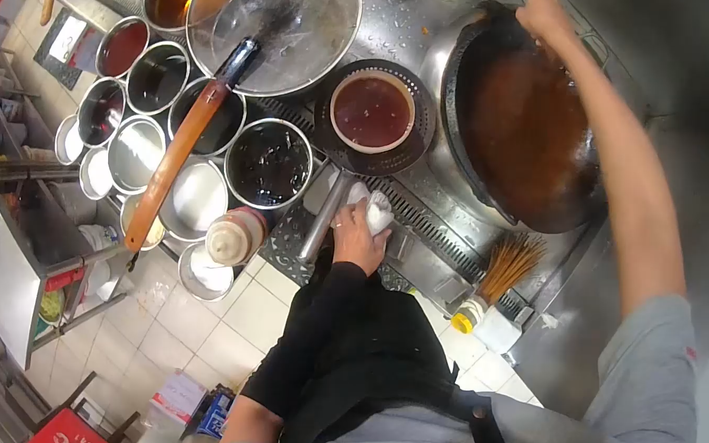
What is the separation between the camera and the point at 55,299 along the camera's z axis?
902 millimetres

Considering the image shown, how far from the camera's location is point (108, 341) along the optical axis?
1.580 meters

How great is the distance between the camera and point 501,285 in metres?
0.671

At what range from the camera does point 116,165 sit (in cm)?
53.1

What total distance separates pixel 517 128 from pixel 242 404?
0.701m

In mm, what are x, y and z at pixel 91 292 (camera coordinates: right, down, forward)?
(-1332, 349, 1202)

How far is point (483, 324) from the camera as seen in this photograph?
71.6 cm

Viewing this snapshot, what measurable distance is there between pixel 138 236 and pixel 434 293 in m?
0.620

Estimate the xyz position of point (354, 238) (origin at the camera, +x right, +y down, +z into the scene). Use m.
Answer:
(-0.001, 0.030, 0.570)

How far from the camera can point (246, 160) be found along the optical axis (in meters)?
0.603

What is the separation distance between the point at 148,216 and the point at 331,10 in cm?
47.7

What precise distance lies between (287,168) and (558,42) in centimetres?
50.2

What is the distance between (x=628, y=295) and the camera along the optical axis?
0.684ft

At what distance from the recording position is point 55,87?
4.300 ft

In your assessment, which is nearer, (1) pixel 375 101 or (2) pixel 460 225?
(1) pixel 375 101

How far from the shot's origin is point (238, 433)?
325 mm

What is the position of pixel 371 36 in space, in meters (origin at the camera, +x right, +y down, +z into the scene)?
(0.045, -0.436, 0.671)

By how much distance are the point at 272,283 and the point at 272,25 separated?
48.81 inches

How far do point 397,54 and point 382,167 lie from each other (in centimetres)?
28.3
